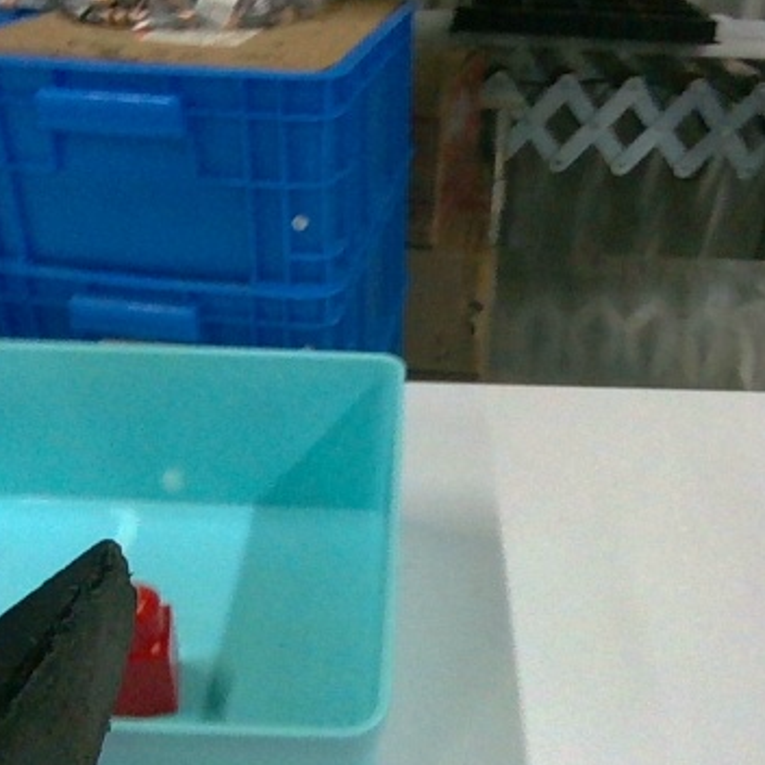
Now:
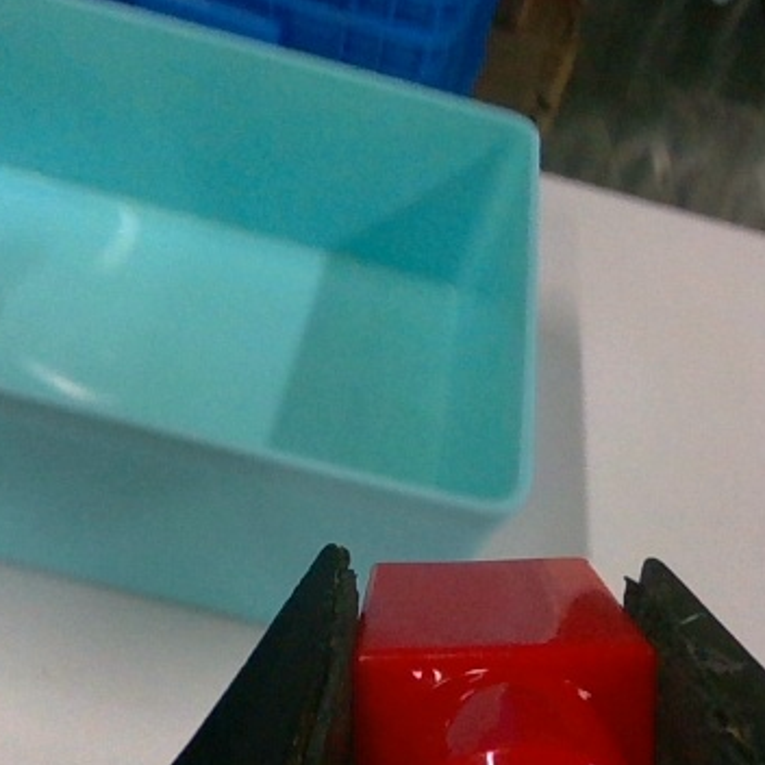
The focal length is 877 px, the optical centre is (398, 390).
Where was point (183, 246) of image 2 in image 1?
[122, 528]
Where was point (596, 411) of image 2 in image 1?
[523, 597]
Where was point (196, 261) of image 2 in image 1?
[134, 540]
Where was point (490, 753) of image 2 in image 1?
out of view
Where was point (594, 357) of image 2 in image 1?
[516, 544]
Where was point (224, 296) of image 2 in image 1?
[161, 567]
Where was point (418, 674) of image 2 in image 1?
moved
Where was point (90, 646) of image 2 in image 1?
out of view
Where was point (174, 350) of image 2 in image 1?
hidden
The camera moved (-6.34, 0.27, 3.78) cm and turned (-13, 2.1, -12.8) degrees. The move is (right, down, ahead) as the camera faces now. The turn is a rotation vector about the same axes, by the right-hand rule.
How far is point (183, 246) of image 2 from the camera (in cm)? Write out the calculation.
Same point in image 1: (122, 528)
Lens distortion: small
With the camera's turn undone = (122, 528) rotated by (13, -2.1, 12.8) degrees = (85, 261)
Disparity in x = 85 - 183 = -98 px
Pixels from centre = 85 - 398 = -313 px
Depth = (focal length · move right - pixels from centre · move ahead) / disparity = (877 · (-6.34) - (-313) · 3.78) / (-98) = (-5560.18 - (-1183.14)) / (-98) = -4377.04 / (-98) = 44.7 cm
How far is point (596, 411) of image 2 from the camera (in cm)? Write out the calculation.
Same point in image 1: (523, 597)
Lens distortion: small
With the camera's turn undone = (523, 597) rotated by (13, -2.1, 12.8) degrees = (462, 414)
Disparity in x = 462 - 596 = -134 px
Pixels from centre = 462 - 398 = 64 px
Depth = (focal length · move right - pixels from centre · move ahead) / disparity = (877 · (-6.34) - 64 · 3.78) / (-134) = (-5560.18 - 241.92) / (-134) = -5802.1 / (-134) = 43.3 cm
